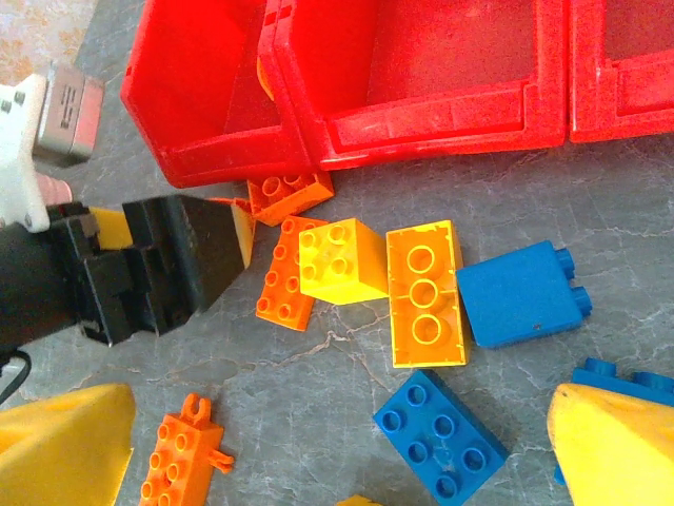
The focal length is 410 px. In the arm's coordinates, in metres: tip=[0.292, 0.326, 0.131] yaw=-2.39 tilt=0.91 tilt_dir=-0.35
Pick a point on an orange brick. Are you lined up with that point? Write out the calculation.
Orange brick: at (290, 270)
Where the gripper would land if lowered vertically: (461, 398)
Error right in the image ≈ -0.093 m
Error up in the image ≈ 0.069 m
Image right, in the arm's axes = (cos(yaw), sin(yaw)) = (cos(-2.39), sin(-2.39)) = (-0.731, -0.683)
Image up, in the arm's axes = (-sin(yaw), cos(yaw)) = (0.683, -0.731)
Move = error right × image right + error up × image up = -0.093 × (-0.731, -0.683) + 0.069 × (0.683, -0.731) = (0.115, 0.013) m
Goal = tip + move = (0.292, 0.326) + (0.115, 0.013) = (0.407, 0.339) m
Length of the move = √(0.115² + 0.013²) = 0.116 m
Lined up (within 0.02 m)? 0.116 ≥ 0.02, so no
